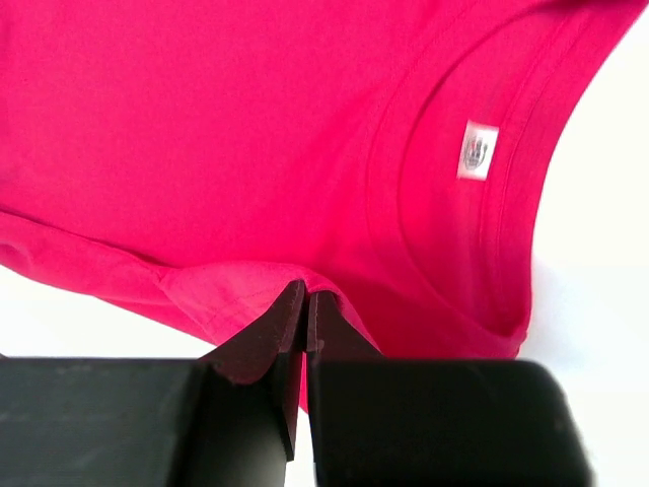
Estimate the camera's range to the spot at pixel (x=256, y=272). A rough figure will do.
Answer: 25 cm.
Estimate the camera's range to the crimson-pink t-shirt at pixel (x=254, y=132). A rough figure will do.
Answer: 25 cm.
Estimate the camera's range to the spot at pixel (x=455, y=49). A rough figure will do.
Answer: 20 cm.
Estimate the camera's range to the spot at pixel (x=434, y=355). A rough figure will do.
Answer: 24 cm.
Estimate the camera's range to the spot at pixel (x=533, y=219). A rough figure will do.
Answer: 21 cm.
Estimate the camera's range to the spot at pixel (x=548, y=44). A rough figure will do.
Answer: 19 cm.
